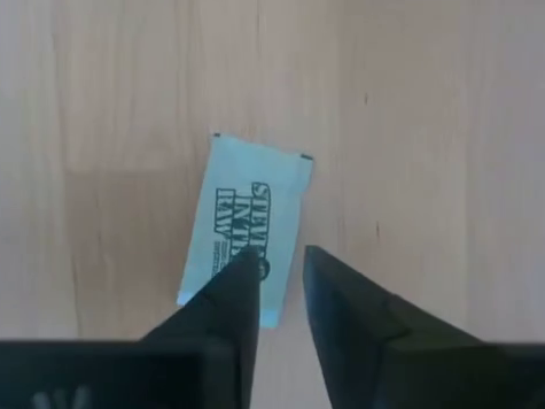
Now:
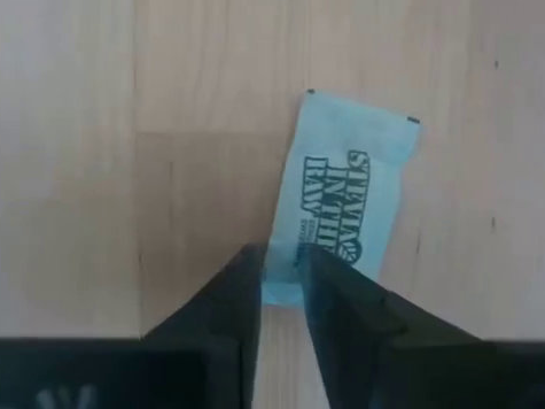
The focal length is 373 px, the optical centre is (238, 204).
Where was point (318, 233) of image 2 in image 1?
[230, 253]
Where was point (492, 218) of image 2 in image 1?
[380, 232]
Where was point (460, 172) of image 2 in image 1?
[347, 194]
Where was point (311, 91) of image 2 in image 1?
[217, 134]
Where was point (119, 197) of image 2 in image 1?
[55, 226]
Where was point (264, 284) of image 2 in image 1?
[183, 296]
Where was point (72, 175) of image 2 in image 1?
[14, 210]
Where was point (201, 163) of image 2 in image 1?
[122, 196]
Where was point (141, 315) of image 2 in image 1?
[78, 326]
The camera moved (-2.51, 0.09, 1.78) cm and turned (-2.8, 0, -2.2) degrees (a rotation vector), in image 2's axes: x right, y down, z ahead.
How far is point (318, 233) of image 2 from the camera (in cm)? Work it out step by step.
Match in image 1: (230, 253)
Lens distortion: small
Without the rotation = (230, 253) rotated by (2.8, 0, 2.2) degrees = (229, 234)
Parallax in x = 229 - 318 = -89 px
Pixels from centre = 229 - 238 = -9 px
Depth = (focal length * move right - pixels from centre * move ahead) / parallax = (373 * (-2.51) - (-9) * 1.78) / (-89) = (-936.23 - (-16.02)) / (-89) = -920.21 / (-89) = 10.3 cm
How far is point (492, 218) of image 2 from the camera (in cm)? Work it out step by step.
Match in image 1: (380, 232)
Lens distortion: small
Without the rotation = (380, 232) rotated by (2.8, 0, 2.2) degrees = (379, 219)
Parallax in x = 379 - 492 = -113 px
Pixels from centre = 379 - 238 = 141 px
Depth = (focal length * move right - pixels from centre * move ahead) / parallax = (373 * (-2.51) - 141 * 1.78) / (-113) = (-936.23 - 250.98) / (-113) = -1187.21 / (-113) = 10.5 cm
